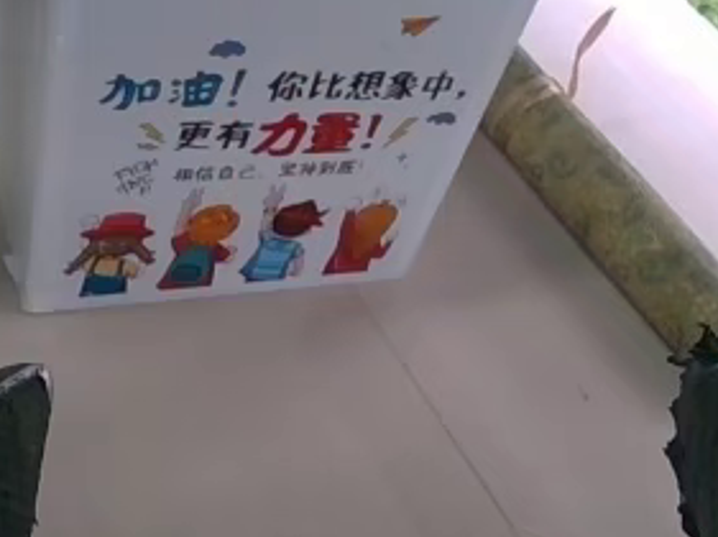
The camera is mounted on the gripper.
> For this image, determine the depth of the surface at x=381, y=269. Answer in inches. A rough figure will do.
Estimated at 18 in.
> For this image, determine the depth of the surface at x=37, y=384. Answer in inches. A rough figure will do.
Estimated at 4 in.
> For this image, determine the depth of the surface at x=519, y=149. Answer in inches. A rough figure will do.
Estimated at 22 in.
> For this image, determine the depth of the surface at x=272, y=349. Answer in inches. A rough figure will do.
Estimated at 16 in.
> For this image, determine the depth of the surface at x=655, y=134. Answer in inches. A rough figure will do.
Estimated at 24 in.
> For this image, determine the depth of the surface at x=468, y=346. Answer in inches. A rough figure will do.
Estimated at 18 in.
